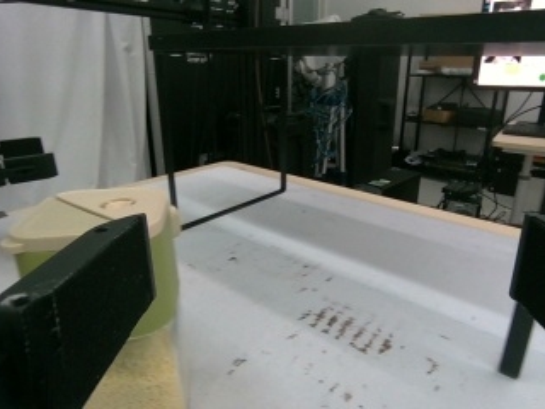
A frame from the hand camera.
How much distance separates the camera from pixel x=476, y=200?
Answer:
About 155.7 cm.
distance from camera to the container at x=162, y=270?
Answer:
About 17.3 cm.
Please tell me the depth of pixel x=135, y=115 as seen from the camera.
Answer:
About 183.9 cm.
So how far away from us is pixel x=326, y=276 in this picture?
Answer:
About 35.0 cm.
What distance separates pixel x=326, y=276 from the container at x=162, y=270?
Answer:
About 20.8 cm.
